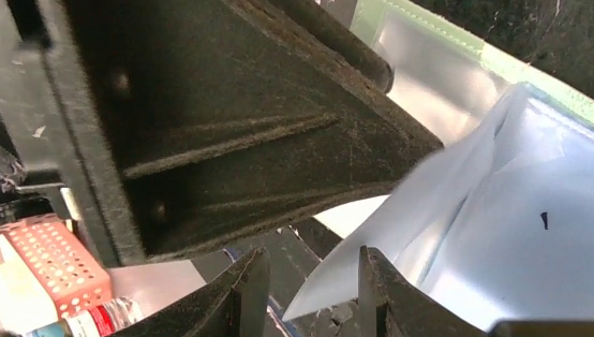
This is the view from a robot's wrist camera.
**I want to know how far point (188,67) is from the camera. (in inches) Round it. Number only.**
4

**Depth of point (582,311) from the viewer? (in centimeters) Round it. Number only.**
14

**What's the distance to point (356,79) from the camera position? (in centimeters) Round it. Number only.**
11

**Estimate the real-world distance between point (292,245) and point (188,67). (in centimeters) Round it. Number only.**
19

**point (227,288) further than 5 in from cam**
no

